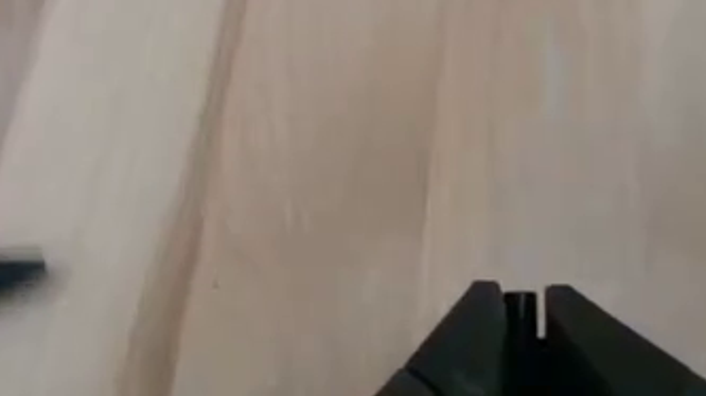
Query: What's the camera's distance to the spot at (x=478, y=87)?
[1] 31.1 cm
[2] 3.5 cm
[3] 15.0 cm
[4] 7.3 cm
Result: [3] 15.0 cm
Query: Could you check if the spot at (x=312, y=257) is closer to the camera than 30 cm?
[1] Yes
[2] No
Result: [1] Yes
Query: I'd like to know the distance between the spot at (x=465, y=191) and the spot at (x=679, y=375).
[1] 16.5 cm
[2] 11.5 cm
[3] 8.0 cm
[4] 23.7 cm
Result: [3] 8.0 cm
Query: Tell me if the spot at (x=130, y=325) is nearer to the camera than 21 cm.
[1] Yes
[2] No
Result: [1] Yes
